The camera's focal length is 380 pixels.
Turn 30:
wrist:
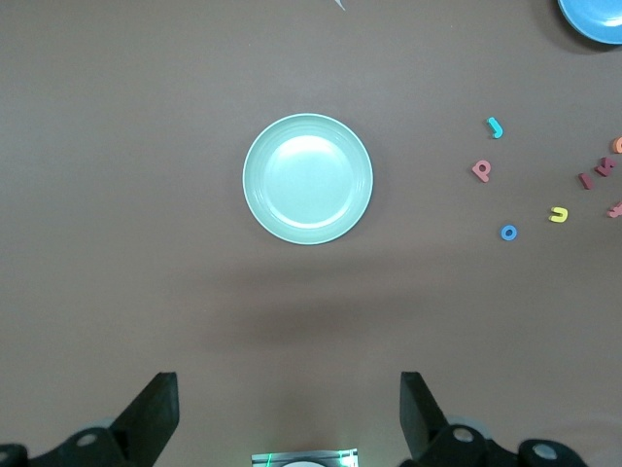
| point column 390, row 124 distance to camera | 58.1 centimeters |
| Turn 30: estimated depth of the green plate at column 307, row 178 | 58.8 centimeters |
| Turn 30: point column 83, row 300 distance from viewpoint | 63.5 centimeters |
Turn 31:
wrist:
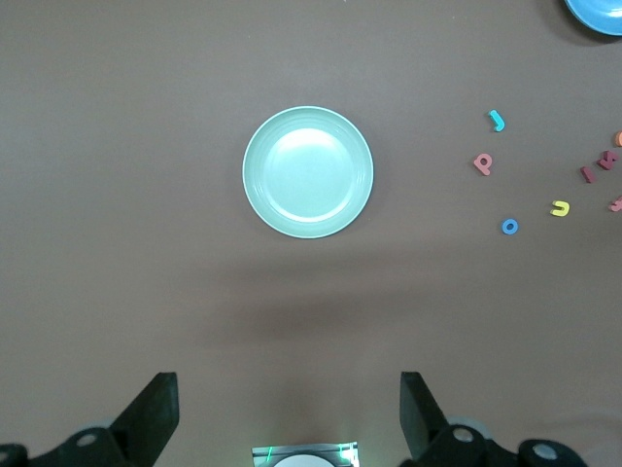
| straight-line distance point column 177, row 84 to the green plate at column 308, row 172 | 24.0 centimeters |
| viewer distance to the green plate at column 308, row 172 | 58.4 centimeters |
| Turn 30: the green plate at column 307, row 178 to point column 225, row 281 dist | 21.8 centimeters |
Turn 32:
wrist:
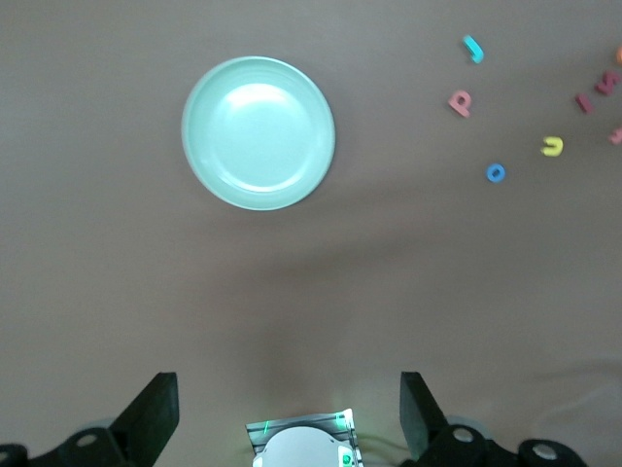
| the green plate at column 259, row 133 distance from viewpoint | 51.0 centimeters |
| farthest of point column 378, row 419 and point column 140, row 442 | Point column 378, row 419 |
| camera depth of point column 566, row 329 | 62.0 centimeters |
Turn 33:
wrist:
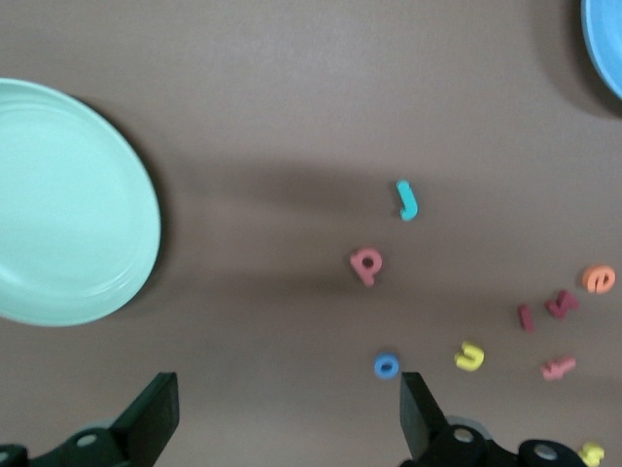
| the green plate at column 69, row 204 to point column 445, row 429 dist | 32.3 centimeters |
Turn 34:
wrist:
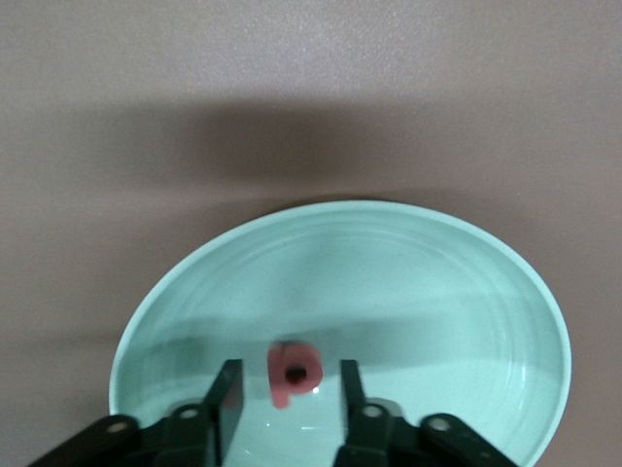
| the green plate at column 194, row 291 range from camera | 14.4 centimeters |
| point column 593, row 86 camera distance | 14.5 centimeters |
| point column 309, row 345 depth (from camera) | 16.8 centimeters |
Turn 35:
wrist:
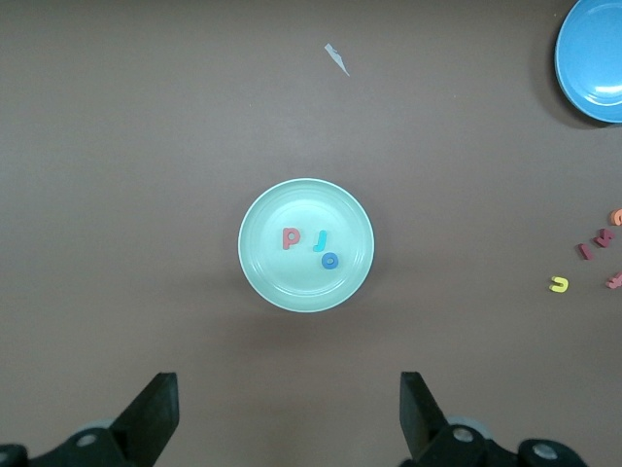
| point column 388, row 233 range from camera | 57.6 centimeters |
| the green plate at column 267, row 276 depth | 56.4 centimeters |
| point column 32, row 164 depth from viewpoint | 54.5 centimeters |
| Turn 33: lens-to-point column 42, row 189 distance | 30.4 centimeters |
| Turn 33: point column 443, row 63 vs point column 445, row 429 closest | Point column 445, row 429 |
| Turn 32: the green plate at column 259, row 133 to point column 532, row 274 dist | 46.8 centimeters |
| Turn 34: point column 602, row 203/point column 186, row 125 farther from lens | Point column 602, row 203 |
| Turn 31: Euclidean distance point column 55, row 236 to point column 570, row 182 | 83.7 centimeters |
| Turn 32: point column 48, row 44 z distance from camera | 48.1 centimeters |
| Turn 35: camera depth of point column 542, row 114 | 56.4 centimeters |
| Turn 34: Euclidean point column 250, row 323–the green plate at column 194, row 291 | 2.9 centimeters |
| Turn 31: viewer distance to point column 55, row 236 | 61.6 centimeters |
